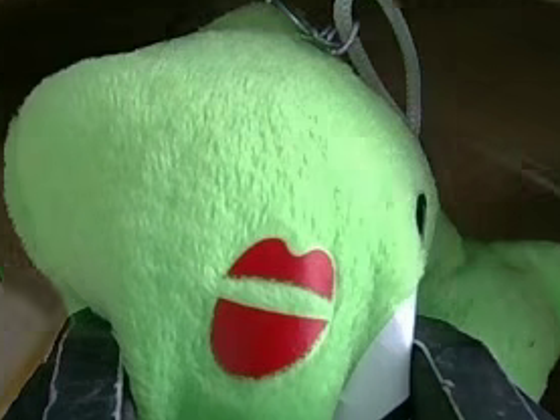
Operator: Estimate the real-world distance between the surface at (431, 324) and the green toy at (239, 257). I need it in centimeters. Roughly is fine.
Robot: Approx. 2 centimeters.
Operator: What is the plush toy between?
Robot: The plush toy is between the two dark gripper fingers.
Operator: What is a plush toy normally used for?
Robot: Playing or cuddling
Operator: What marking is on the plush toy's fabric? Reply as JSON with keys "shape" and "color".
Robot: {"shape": "lips", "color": "red"}
